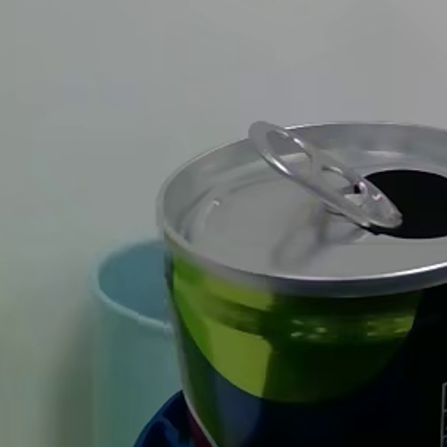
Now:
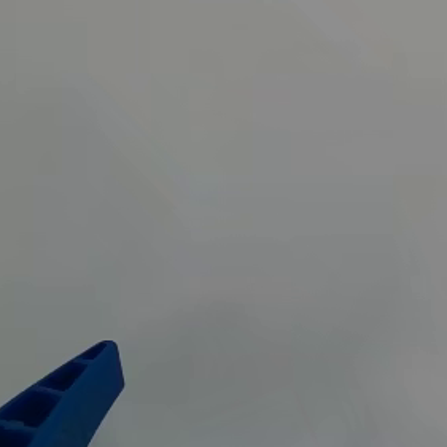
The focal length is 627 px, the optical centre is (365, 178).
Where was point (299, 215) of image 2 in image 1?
[232, 76]
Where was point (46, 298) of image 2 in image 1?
[105, 107]
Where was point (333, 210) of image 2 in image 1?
[249, 76]
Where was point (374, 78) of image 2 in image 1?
[268, 7]
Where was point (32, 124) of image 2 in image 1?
[106, 12]
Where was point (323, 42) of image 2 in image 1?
out of view
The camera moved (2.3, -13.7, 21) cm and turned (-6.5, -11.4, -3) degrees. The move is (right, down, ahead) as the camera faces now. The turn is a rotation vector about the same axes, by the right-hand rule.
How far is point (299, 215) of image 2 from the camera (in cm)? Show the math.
Match in image 1: (232, 76)
Lens distortion: small
With the camera's turn undone = (232, 76) rotated by (6.5, 11.4, 3) degrees = (364, 0)
Parallax in y = 0 − 215 = -215 px
Pixels from centre = 0 − 178 = -178 px
Depth = (focal length × move down − pixels from centre × move ahead) / parallax = (627 × (-13.7) − (-178) × 21) / (-215) = (-8589.9 − (-3738)) / (-215) = -4851.9 / (-215) = 22.6 cm
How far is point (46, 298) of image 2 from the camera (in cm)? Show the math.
Match in image 1: (105, 107)
Lens distortion: small
With the camera's turn undone = (105, 107) rotated by (6.5, 11.4, 3) degrees = (244, 30)
Parallax in y = 30 − 298 = -268 px
Pixels from centre = 30 − 178 = -148 px
Depth = (focal length × move down − pixels from centre × move ahead) / parallax = (627 × (-13.7) − (-148) × 21) / (-268) = (-8589.9 − (-3108)) / (-268) = -5481.9 / (-268) = 20.5 cm
